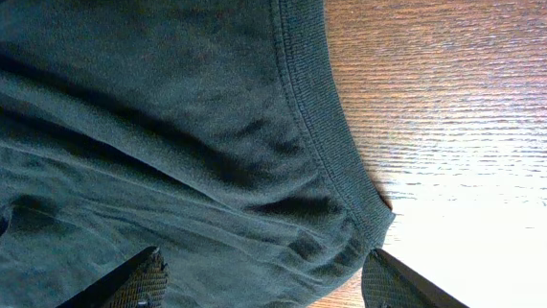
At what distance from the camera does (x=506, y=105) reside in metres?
0.14

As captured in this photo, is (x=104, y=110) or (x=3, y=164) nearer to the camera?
(x=104, y=110)

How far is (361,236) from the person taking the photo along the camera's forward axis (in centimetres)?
17.8

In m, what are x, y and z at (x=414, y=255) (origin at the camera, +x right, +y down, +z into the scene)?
(0.081, 0.058, 0.181)

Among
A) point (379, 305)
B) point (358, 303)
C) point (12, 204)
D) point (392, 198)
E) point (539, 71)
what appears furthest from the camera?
point (12, 204)

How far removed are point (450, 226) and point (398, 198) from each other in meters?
0.03

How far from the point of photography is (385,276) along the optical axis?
0.264 feet

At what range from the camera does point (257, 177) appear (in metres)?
0.17

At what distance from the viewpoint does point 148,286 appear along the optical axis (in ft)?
0.27

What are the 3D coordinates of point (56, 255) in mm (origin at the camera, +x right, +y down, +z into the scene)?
(-175, 82, 245)

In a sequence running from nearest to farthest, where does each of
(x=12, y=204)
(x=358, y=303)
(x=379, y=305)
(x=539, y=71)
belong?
1. (x=379, y=305)
2. (x=539, y=71)
3. (x=358, y=303)
4. (x=12, y=204)

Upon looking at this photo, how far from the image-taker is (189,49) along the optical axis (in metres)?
0.15

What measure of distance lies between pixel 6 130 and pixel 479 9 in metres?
0.27

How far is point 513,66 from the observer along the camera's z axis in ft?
0.44

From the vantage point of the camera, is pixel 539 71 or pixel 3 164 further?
pixel 3 164

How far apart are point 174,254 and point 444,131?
0.600ft

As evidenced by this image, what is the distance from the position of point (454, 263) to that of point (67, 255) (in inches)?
10.88

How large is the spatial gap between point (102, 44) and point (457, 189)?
0.662 feet

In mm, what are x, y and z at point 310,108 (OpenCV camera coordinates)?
(18, -22, 155)

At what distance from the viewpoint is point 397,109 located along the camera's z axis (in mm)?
150

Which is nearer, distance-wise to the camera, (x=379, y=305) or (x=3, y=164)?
(x=379, y=305)

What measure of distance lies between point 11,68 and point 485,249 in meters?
0.29

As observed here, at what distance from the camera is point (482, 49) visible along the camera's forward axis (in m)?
0.13
